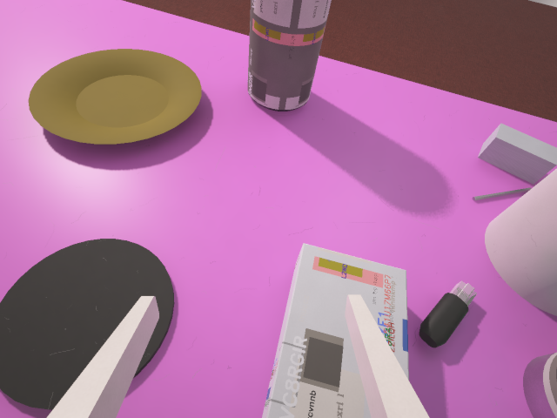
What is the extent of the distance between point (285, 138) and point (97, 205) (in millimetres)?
166

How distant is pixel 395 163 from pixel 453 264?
0.340ft

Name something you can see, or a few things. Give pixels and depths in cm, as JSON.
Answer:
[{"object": "coaster", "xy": [75, 315], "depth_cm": 17.3}, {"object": "block", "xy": [519, 153], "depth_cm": 27.9}, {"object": "plug", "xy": [446, 315], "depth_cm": 19.0}, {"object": "can", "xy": [285, 50], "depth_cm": 25.5}, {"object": "plate", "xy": [115, 96], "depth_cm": 28.7}, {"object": "box", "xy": [324, 337], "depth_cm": 15.7}]

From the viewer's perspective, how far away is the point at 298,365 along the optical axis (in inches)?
5.81

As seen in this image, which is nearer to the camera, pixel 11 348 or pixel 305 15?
pixel 11 348

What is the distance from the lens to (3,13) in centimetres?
35.5

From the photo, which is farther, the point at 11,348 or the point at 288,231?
the point at 288,231

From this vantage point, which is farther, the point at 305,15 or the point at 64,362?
the point at 305,15

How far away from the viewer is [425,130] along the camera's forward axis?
31.9 cm

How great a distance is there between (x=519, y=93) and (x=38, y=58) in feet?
9.256

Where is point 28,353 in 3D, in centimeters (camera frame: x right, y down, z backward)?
(-13.1, 7.6, -15.9)

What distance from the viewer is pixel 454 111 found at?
1.134ft

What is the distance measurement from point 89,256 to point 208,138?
136mm

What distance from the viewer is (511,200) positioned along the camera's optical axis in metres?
0.273

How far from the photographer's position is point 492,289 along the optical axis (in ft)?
0.716

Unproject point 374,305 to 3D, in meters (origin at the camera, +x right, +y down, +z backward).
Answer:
(0.054, 0.054, -0.170)

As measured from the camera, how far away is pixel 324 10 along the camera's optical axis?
0.792ft

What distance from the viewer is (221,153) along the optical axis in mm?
265
